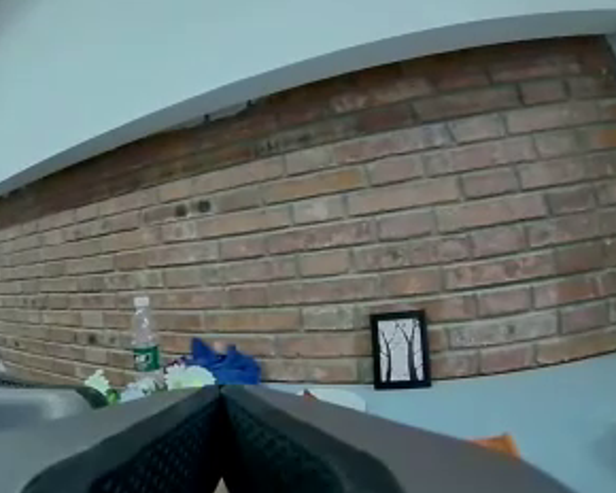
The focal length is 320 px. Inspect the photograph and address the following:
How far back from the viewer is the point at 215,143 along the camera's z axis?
30.64 inches

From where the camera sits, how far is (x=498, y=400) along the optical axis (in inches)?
20.90

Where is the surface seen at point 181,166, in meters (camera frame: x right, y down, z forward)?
(-0.334, -0.217, 0.798)

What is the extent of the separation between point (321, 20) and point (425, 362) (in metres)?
0.717

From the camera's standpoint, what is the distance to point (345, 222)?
70.9cm

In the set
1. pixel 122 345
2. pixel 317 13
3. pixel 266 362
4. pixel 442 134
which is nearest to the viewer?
pixel 317 13

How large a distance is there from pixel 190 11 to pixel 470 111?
2.300ft

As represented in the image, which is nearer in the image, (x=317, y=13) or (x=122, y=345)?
(x=317, y=13)

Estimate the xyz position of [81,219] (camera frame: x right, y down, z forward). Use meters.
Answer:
(-0.737, -0.084, 0.878)

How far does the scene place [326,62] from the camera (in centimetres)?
61.3

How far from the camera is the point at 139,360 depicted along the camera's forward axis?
620mm

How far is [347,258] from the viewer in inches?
27.79

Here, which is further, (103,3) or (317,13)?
(103,3)

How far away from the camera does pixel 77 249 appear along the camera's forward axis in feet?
2.881

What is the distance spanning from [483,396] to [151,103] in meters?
0.938

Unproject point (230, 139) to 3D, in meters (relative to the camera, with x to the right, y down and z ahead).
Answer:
(-0.189, -0.274, 0.770)

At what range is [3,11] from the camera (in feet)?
2.903

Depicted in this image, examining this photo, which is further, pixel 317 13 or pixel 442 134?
pixel 442 134

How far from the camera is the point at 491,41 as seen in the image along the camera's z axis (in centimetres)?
59.3

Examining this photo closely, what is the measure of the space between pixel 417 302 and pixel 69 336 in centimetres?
106.8

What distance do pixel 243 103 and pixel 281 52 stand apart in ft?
0.660

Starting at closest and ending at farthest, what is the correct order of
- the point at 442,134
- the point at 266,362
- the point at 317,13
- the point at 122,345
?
the point at 317,13, the point at 442,134, the point at 266,362, the point at 122,345

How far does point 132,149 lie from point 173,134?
154 mm
